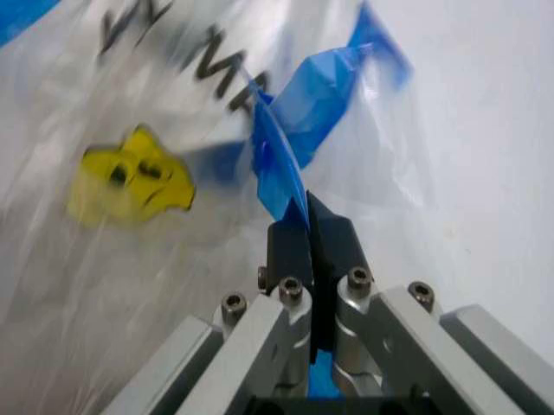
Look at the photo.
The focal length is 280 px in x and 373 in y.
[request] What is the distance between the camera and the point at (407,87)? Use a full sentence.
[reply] Along the camera's viewing axis, the point at (407,87) is 22.5 centimetres out.
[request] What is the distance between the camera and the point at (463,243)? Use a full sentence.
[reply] Along the camera's viewing axis, the point at (463,243) is 23.6 centimetres out.
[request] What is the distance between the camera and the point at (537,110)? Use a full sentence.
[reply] Along the camera's viewing axis, the point at (537,110) is 19.5 centimetres out.
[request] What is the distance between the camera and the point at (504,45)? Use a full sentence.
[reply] Along the camera's viewing axis, the point at (504,45) is 19.4 centimetres out.
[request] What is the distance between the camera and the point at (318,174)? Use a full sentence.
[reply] Along the camera's viewing axis, the point at (318,174) is 27.5 centimetres out.
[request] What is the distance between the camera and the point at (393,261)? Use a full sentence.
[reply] Along the camera's viewing axis, the point at (393,261) is 26.5 centimetres out.
